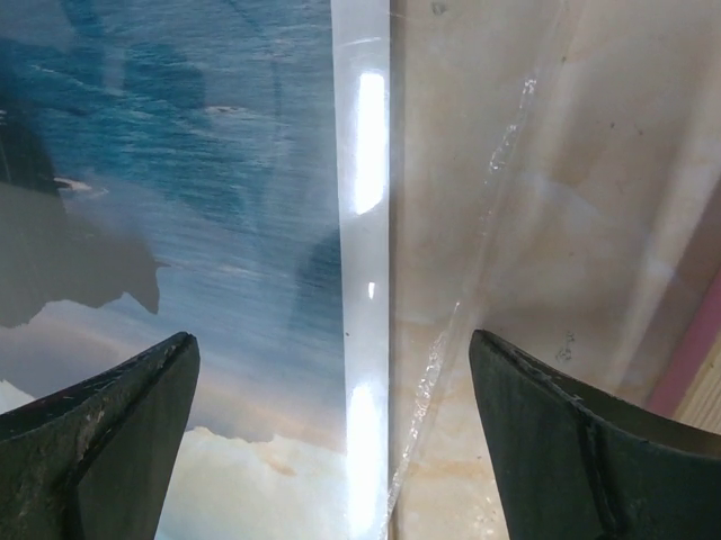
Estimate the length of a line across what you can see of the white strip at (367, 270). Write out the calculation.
Real size ~ 1.6 cm
Opposite edges: (341, 270), (389, 270)
Size in pixels = 389 - 341 = 48 px
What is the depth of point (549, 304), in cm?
13.3
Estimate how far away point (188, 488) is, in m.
0.261
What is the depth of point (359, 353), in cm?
16.9
